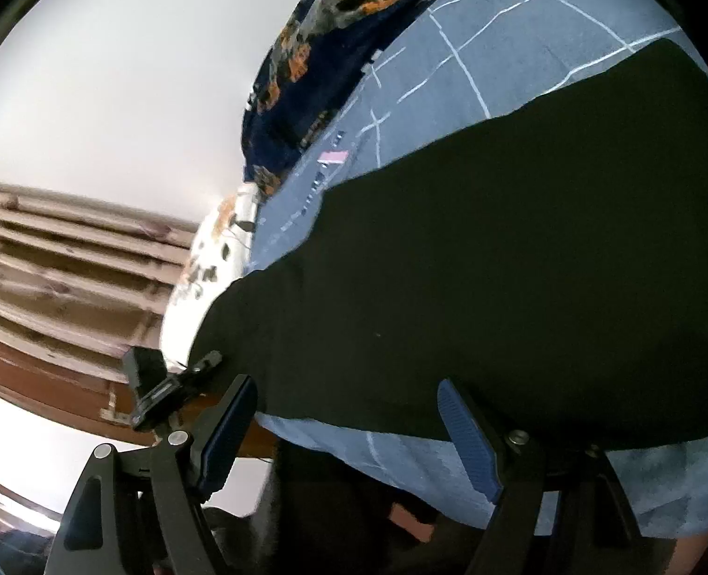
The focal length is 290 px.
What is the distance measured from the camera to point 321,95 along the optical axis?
1.353 ft

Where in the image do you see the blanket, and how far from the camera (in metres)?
(441,457), 0.136 metres

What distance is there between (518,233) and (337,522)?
31.9 cm

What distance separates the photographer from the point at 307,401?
0.247 metres

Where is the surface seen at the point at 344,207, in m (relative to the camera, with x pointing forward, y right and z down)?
(0.274, -0.009, -0.079)

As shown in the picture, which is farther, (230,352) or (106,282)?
(106,282)

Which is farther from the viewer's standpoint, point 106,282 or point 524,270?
point 106,282

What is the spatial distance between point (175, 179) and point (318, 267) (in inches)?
36.72

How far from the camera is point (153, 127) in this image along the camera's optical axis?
0.626 m

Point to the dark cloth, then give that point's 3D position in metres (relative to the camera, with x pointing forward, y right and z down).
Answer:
(511, 289), at (0.119, 0.073, 0.000)

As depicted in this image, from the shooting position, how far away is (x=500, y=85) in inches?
5.90

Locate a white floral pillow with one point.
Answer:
(217,261)

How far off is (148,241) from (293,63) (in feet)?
3.383

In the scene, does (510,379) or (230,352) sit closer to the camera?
(510,379)

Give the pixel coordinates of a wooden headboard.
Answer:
[67, 284]

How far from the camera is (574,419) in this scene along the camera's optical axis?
7.8cm

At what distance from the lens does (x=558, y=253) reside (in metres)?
0.101

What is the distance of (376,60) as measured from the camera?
0.335m

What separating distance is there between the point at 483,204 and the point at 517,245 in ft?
0.107

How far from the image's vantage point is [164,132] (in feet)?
2.153

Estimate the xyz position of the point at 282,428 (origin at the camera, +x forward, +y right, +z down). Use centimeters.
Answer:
(31.4, -8.7, 17.2)

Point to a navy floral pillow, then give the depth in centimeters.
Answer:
[301,79], 39.3 centimeters
